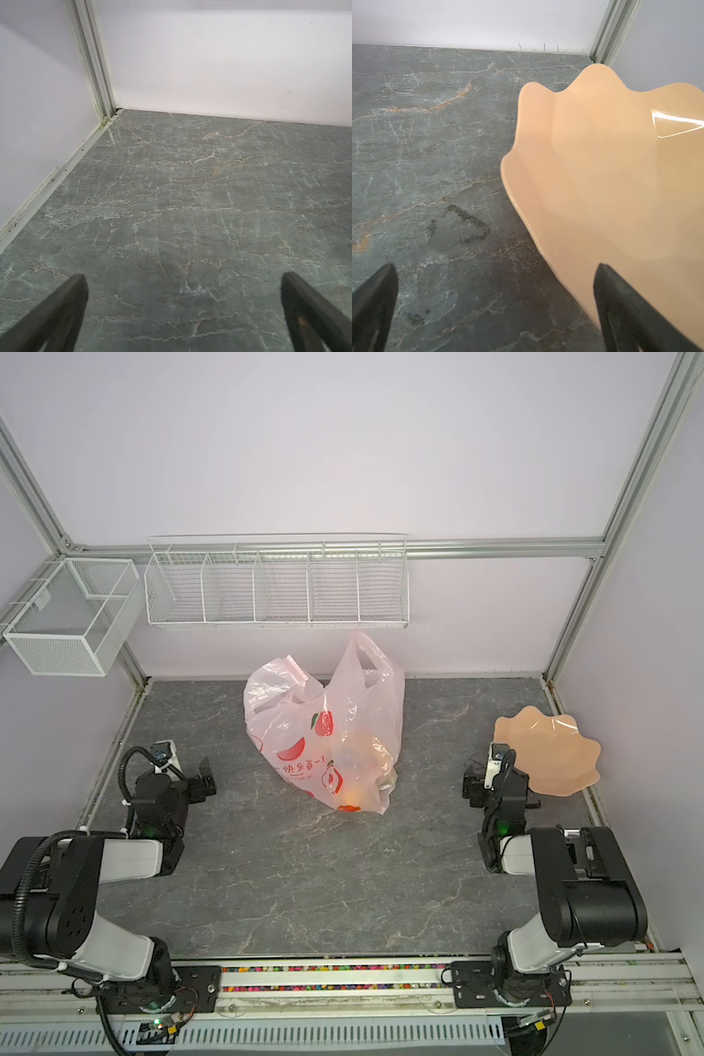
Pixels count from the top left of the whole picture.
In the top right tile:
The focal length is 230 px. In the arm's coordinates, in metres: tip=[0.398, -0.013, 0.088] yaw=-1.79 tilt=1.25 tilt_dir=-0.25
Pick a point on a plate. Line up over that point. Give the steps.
Plate: at (660, 198)
Going straight down, the gripper lands at: (484, 319)
Error right in the picture ≈ 0.164 m
Error up in the picture ≈ 0.088 m
Picture right, in the arm's axes = (cos(yaw), sin(yaw)) = (cos(-1.79), sin(-1.79)) = (-0.217, -0.976)
Picture up, in the arm's axes = (-sin(yaw), cos(yaw)) = (0.976, -0.217)
Move = error right · picture right + error up · picture up = 0.164 · (-0.217, -0.976) + 0.088 · (0.976, -0.217) = (0.050, -0.179) m
Target = tip + move = (0.398, -0.013) + (0.050, -0.179) = (0.448, -0.192) m
Distance to move = √(0.050² + (-0.179)²) = 0.186 m
Lined up before the move (within 0.02 m)? 0.186 ≥ 0.02, so no
